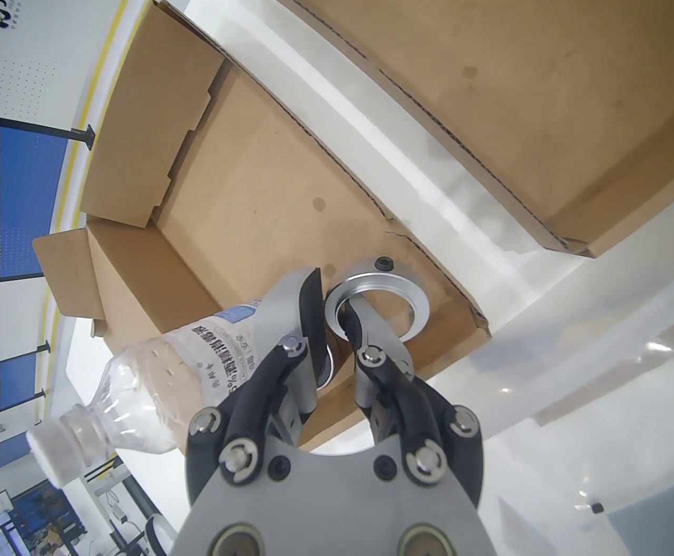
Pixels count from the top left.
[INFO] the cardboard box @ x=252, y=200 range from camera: 24 centimeters
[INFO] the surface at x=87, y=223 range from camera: 25 centimeters
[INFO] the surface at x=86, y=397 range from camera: 51 centimeters
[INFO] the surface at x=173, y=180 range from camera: 27 centimeters
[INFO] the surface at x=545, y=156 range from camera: 15 centimeters
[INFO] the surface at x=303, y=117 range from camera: 21 centimeters
